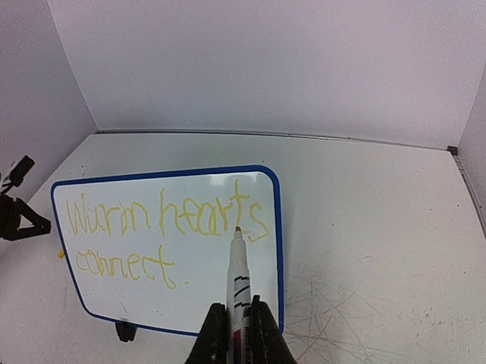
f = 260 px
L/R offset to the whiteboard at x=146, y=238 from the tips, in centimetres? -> left by 10.6 centimetres
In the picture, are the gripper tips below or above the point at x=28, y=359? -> above
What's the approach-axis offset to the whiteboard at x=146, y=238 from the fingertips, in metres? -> 0.162 metres
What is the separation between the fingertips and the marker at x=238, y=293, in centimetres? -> 1.0 centimetres
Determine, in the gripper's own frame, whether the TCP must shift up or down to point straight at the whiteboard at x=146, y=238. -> down
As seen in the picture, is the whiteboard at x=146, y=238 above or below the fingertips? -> above
